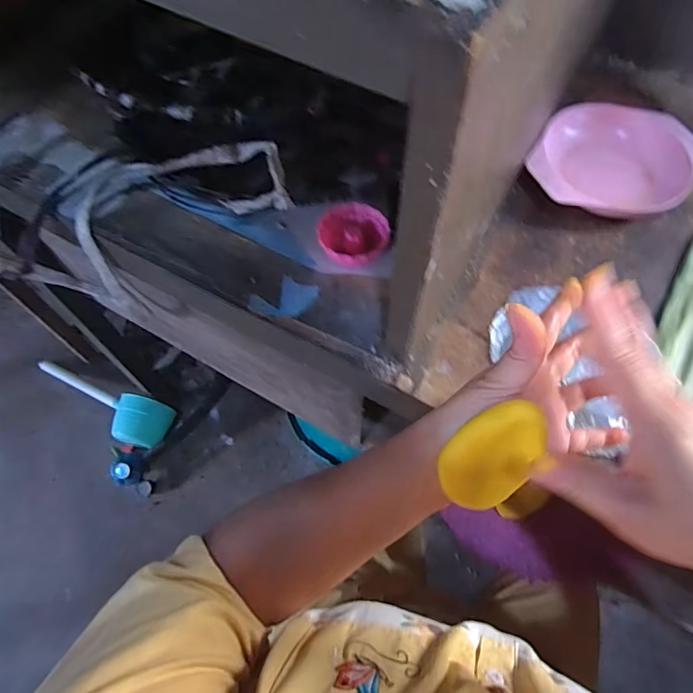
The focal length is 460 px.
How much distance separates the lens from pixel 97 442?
112.5 centimetres

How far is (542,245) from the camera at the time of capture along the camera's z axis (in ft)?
1.41

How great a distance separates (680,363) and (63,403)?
1263 mm

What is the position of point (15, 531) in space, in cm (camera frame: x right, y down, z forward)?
(-73.8, 42.3, 107.5)

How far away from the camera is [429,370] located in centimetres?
36.2

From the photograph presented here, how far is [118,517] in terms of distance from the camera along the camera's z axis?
1.03 m

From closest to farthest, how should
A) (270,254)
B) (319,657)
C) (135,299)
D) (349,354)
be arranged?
(319,657) < (349,354) < (270,254) < (135,299)

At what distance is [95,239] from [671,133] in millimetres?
569

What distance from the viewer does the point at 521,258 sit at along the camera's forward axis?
42.1cm

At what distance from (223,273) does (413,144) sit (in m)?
0.25

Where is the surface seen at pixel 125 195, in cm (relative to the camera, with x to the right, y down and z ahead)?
(-20.4, -13.9, 47.2)

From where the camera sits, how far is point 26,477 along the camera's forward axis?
1.14 metres

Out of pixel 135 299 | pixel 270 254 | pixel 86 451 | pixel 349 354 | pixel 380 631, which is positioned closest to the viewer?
pixel 380 631

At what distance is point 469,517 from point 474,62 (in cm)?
52.6

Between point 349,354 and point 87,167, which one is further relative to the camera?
point 87,167

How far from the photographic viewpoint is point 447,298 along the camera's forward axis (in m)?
0.40

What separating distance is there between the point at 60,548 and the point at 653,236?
4.003 feet

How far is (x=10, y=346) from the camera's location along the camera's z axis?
1.34 m

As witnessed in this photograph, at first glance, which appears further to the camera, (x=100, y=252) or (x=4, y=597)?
(x=4, y=597)

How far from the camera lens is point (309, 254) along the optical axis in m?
0.43

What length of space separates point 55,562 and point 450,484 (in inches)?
42.69

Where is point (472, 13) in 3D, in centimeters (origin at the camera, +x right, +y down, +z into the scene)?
(4.6, -11.6, 17.0)
